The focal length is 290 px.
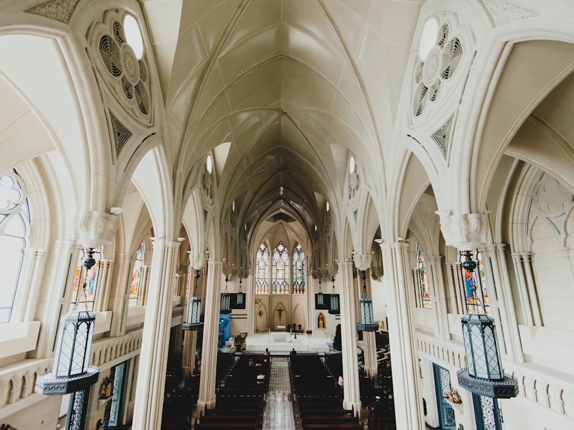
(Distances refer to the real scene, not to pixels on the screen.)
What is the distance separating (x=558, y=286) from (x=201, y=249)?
10.0 metres

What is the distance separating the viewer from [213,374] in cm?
1098

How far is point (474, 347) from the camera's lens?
12.3ft

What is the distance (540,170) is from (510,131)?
163 inches

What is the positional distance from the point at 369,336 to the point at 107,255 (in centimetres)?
1339

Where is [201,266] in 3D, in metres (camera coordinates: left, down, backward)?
(3.10, 1.87, -10.37)

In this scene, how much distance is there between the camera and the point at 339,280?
12650mm

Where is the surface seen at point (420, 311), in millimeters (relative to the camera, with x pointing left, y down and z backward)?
(-6548, 4753, -14306)

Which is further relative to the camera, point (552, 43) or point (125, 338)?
point (125, 338)

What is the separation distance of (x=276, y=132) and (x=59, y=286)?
913 cm

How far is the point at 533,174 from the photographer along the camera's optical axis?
297 inches

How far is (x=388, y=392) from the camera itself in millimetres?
14494

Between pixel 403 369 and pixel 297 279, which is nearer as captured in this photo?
pixel 403 369

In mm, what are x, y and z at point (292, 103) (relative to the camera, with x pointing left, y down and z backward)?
(-170, -3960, -10256)

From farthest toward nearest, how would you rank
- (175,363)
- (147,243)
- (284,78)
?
1. (175,363)
2. (147,243)
3. (284,78)

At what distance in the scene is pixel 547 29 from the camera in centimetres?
306

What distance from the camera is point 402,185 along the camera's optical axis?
725 cm

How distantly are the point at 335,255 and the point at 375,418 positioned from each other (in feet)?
36.6

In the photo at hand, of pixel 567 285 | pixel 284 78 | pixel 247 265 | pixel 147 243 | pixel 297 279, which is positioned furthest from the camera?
pixel 297 279

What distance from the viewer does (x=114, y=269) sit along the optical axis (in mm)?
11309

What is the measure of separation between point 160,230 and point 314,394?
10.0 metres

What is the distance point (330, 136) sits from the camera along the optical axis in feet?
34.2

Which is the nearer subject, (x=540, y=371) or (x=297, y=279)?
(x=540, y=371)
